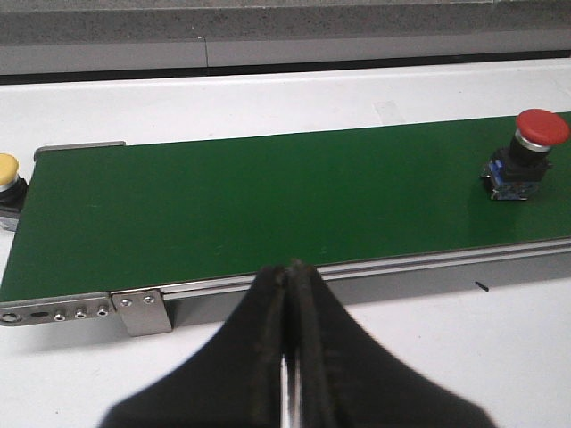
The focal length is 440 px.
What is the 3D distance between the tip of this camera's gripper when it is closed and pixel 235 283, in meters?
0.218

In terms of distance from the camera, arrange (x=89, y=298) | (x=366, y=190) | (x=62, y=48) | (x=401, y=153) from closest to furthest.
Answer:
(x=89, y=298)
(x=366, y=190)
(x=401, y=153)
(x=62, y=48)

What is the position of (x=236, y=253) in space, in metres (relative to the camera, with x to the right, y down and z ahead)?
(-0.038, 0.044, 0.336)

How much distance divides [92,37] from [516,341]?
553mm

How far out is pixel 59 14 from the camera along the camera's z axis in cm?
50.4

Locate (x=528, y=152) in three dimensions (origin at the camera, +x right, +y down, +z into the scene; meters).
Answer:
(0.190, -0.034, 0.348)

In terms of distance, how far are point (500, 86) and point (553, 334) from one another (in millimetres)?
361

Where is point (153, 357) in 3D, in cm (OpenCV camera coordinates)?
(-10.6, 12.9, 35.4)

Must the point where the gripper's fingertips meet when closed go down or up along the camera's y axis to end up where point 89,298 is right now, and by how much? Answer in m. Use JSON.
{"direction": "down", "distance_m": 0.038}

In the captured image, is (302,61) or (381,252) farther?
(302,61)

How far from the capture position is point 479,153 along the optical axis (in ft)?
1.379

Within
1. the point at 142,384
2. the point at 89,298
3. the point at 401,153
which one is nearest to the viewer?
the point at 89,298

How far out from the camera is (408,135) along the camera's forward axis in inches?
17.04

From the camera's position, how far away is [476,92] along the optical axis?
60.0cm

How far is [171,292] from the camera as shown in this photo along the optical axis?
0.322 metres

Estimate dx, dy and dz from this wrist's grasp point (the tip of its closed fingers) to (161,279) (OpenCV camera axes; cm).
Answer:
(-9.0, 2.7, 20.3)

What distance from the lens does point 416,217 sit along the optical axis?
0.367 metres

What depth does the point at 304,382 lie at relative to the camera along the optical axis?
0.075 m

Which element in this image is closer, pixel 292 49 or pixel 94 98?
pixel 94 98

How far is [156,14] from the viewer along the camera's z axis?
519mm

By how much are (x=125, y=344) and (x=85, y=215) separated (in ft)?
0.359

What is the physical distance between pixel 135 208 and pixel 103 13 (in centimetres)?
27.9

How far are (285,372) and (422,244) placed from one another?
10.05 inches

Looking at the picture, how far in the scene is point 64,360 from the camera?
34.8cm

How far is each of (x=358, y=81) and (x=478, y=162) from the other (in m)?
0.245

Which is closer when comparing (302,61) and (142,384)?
(142,384)

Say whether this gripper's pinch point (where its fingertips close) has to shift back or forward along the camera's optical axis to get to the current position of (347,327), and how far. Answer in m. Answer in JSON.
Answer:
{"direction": "back", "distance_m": 0.037}
